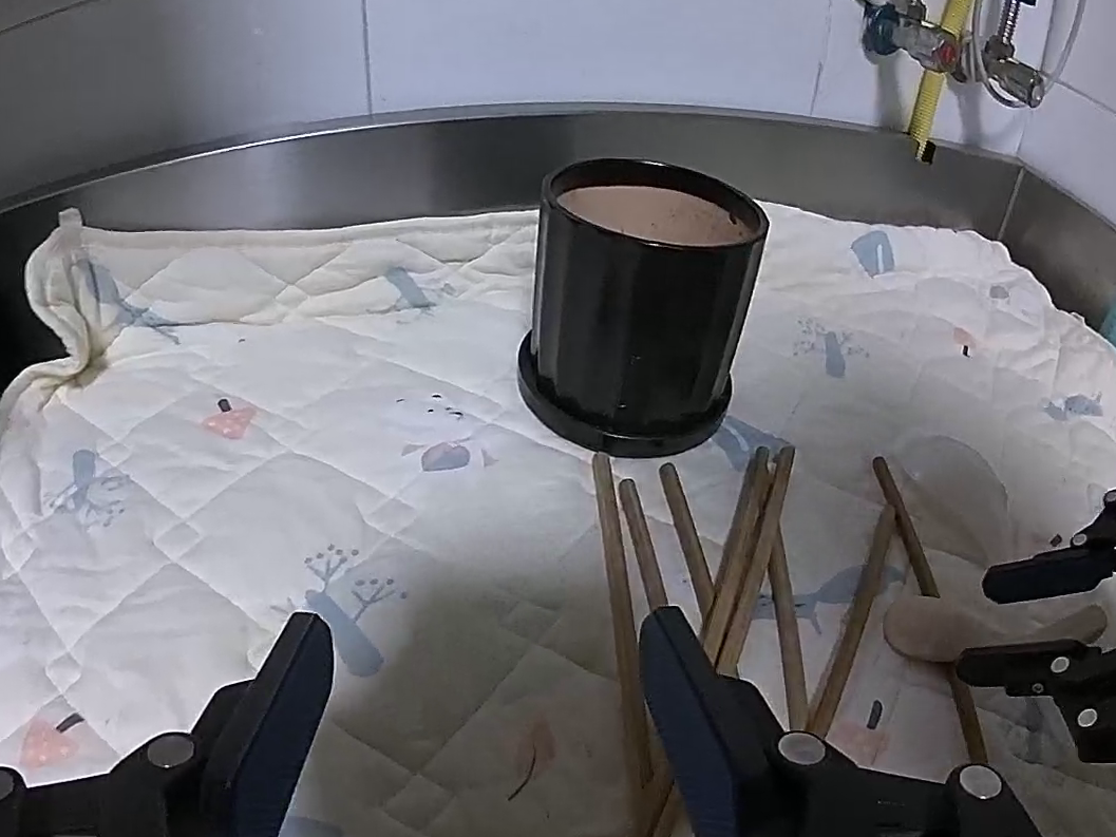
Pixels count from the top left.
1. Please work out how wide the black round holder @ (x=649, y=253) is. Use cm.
Roughly 9.4cm
